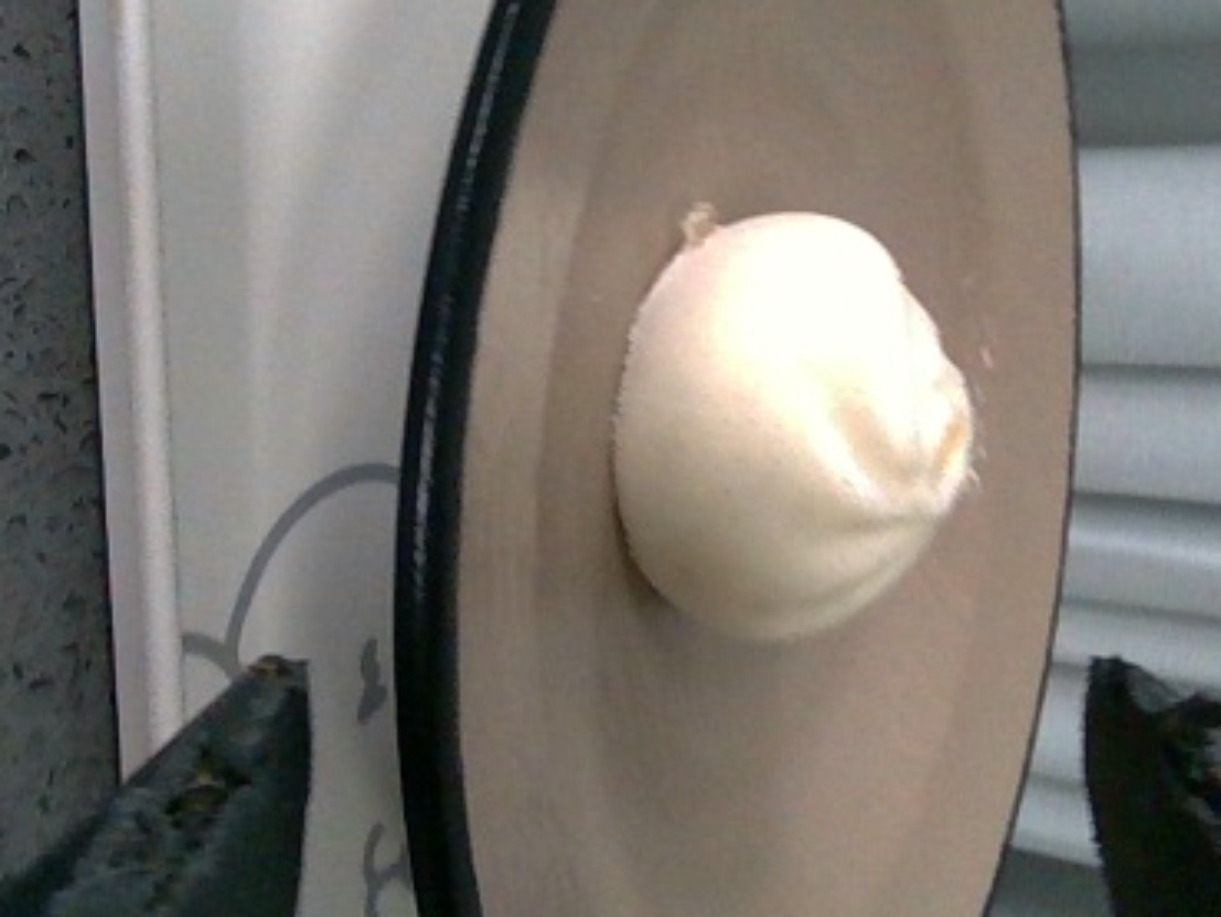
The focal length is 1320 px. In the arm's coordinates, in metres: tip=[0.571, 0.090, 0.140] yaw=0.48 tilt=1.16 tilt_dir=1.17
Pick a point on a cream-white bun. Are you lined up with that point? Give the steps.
Cream-white bun: at (792, 418)
Going straight down, the gripper lands at: (440, 679)
Gap right in the image ≈ 0.060 m
Gap up in the image ≈ 0.026 m
Image right, in the arm's axes = (cos(yaw), sin(yaw)) = (cos(0.48), sin(0.48)) = (0.887, 0.462)
Image up, in the arm's axes = (-sin(yaw), cos(yaw)) = (-0.462, 0.887)
Move = gap right · image right + gap up · image up = 0.060 · (0.887, 0.462) + 0.026 · (-0.462, 0.887) = (0.041, 0.051) m
New position = tip + move = (0.571, 0.090) + (0.041, 0.051) = (0.612, 0.141) m
Length of the move = √(0.041² + 0.051²) = 0.065 m
Lined up (within 0.02 m)? 0.065 ≥ 0.02, so no
